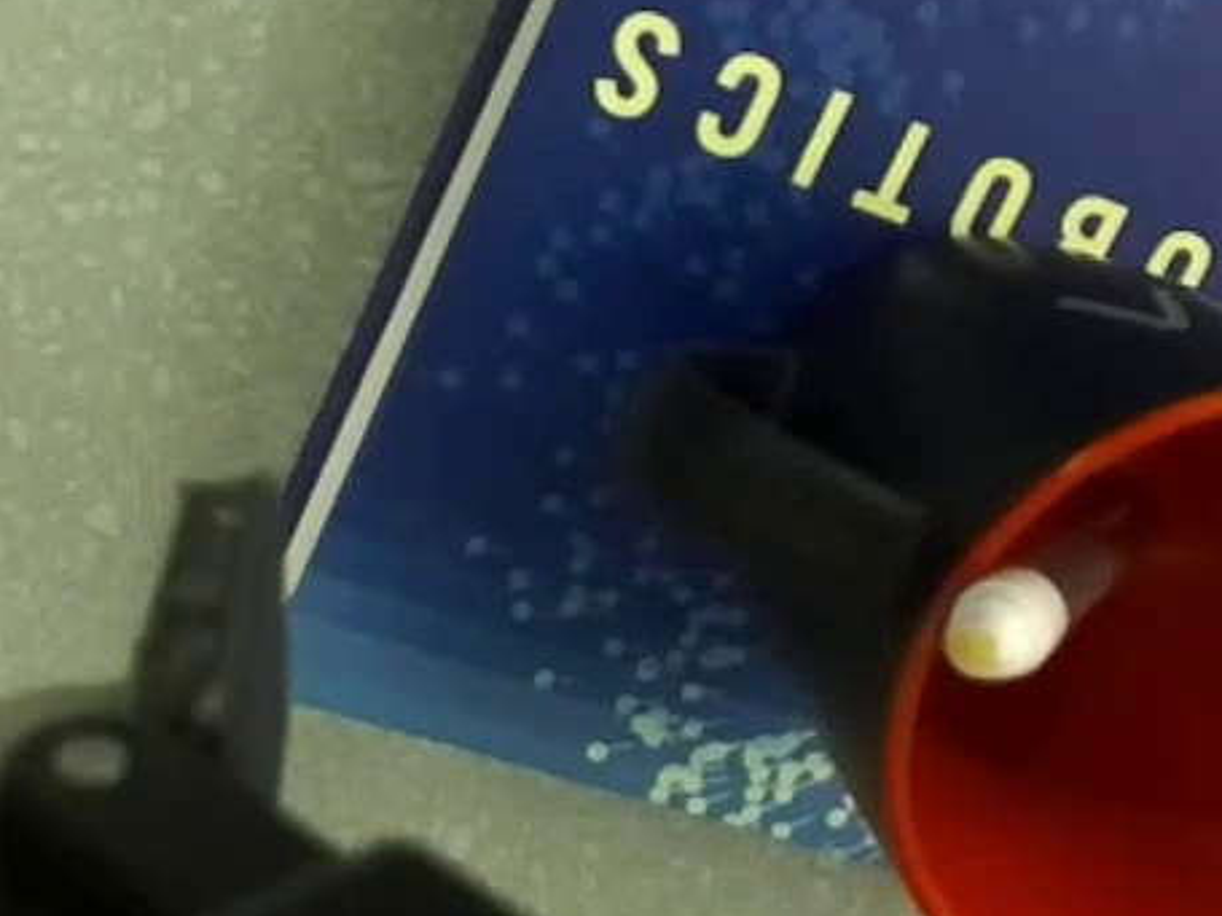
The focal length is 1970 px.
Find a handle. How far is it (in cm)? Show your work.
Pixel: (777, 490)
Edge pixels: (666, 363), (885, 614)
Size in the image = sqrt((885 - 666)**2 + (614 - 363)**2) = 333 px
Real size ~ 4.2 cm
Depth = focal length * real size / size in the image = 1970 * 4.2 / 333 = 24.8 cm
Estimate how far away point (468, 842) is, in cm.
37.1
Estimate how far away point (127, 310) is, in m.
0.326
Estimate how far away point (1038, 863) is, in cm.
26.1
